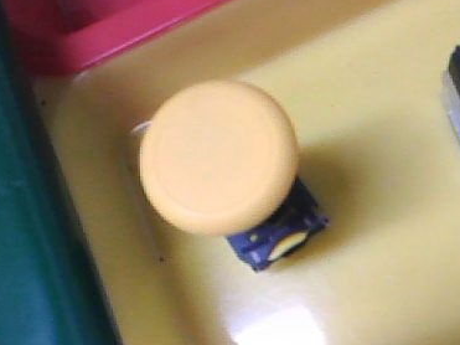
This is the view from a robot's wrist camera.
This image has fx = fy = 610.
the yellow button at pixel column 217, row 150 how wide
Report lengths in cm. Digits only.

3.9

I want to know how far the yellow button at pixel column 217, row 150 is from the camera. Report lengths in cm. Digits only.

14.8

